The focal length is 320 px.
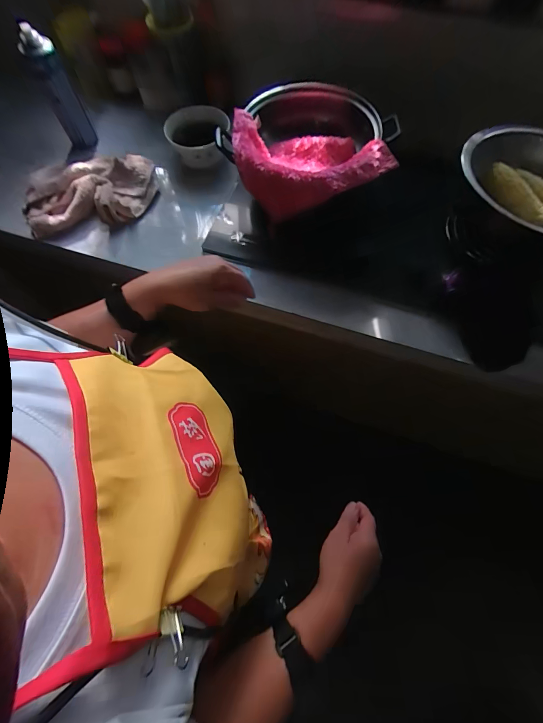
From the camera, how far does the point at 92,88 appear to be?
0.858 meters

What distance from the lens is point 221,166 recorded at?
737 millimetres

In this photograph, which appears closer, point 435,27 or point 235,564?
point 235,564

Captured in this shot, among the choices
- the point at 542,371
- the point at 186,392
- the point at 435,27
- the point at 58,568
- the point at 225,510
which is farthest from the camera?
the point at 435,27

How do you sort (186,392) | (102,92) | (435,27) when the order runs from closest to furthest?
1. (186,392)
2. (435,27)
3. (102,92)

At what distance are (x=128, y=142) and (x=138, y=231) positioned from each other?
1.321 feet

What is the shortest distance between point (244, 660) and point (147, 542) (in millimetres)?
264

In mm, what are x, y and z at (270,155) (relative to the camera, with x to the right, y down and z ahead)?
(-2, -440, 690)

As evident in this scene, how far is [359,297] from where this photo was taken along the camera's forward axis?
2.127 ft

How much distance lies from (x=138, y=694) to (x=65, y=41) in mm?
1187

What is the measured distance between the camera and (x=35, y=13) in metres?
0.730

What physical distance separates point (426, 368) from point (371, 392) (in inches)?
4.53

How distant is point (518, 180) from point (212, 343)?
63.5cm

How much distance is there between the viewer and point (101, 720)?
156 millimetres

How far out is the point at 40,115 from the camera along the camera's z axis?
0.775 meters

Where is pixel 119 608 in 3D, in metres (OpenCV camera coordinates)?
(-0.080, 0.129, 0.169)

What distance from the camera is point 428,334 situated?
0.596m

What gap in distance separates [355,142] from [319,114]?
9.7 cm

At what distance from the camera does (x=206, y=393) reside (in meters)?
0.337

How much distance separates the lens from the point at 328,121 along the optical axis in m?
0.674

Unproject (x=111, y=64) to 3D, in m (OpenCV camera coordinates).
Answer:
(-0.410, -0.761, 0.828)

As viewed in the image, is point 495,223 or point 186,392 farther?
point 495,223

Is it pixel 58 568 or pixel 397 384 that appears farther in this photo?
pixel 397 384
